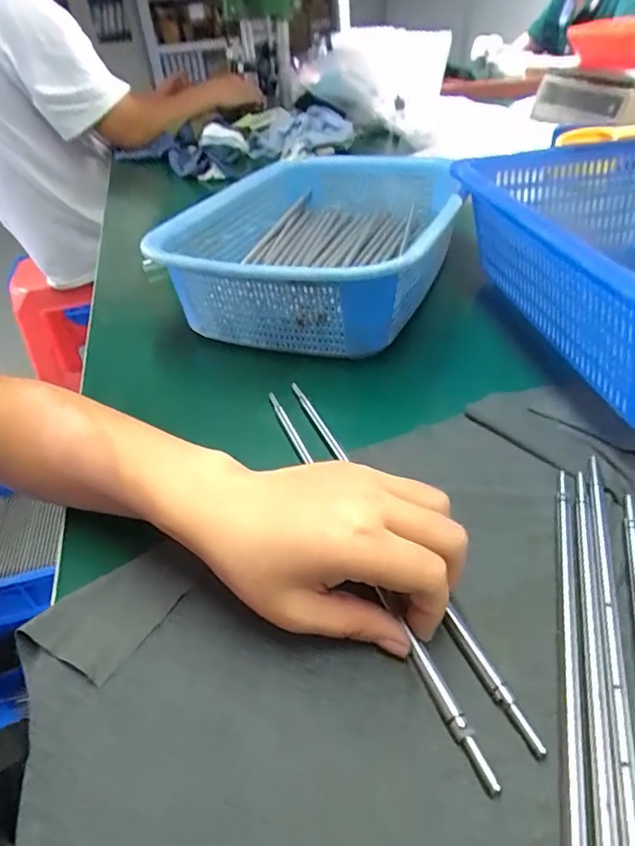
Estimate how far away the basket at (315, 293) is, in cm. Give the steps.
Endpoints: (141, 251), (446, 257)
True size ≈ 30.4 cm
Size in the image = √((446 - 141)² + (257 - 251)²) = 305 px
Focal length ≈ 530 px
Distance = focal length × true size / size in the image = 530 × 30.4 / 305 = 52.8 cm
